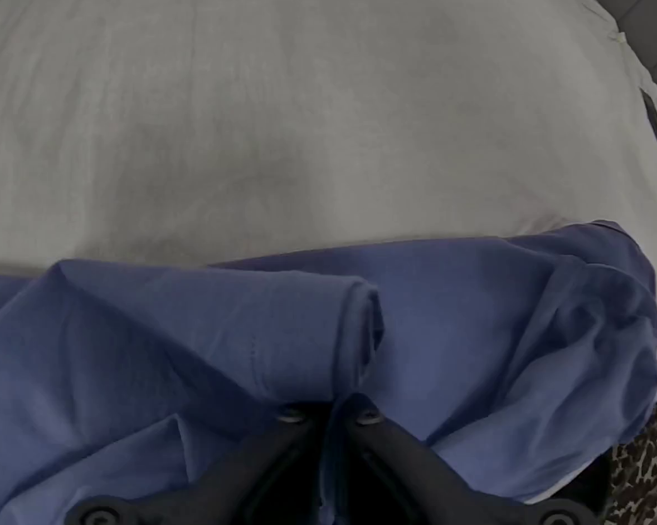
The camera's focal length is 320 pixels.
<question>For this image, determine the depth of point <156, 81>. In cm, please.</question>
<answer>14.5 centimetres</answer>
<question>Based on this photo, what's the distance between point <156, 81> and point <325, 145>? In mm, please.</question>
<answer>107 millimetres</answer>
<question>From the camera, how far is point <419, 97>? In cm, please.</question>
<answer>18.2 centimetres</answer>
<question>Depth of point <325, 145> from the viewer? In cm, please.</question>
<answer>15.7 centimetres</answer>
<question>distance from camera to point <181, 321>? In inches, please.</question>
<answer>4.0 inches</answer>
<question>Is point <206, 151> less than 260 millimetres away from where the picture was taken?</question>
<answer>yep</answer>
